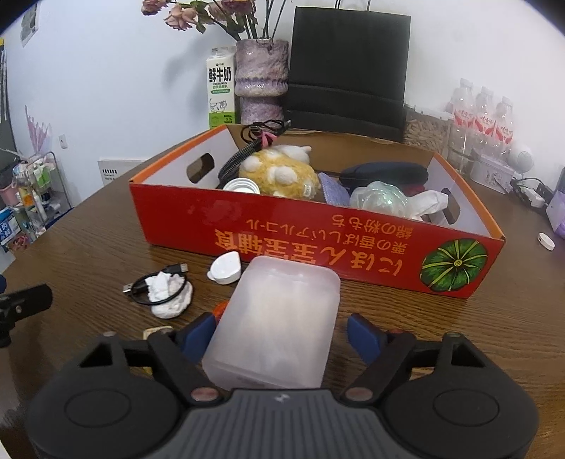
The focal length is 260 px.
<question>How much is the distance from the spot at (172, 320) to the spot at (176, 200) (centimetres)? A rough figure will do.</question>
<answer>Straight line: 10 cm.</answer>
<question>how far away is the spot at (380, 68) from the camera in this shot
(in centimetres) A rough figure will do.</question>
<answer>Approximately 41 cm.</answer>
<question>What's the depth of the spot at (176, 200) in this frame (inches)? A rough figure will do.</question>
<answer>That's 8 in.</answer>
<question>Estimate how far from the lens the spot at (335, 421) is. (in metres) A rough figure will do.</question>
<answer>Looks like 0.05 m.</answer>
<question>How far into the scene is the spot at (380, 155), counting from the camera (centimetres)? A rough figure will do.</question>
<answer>The spot at (380, 155) sits about 35 cm away.</answer>
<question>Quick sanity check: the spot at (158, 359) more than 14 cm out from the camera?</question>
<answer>no</answer>
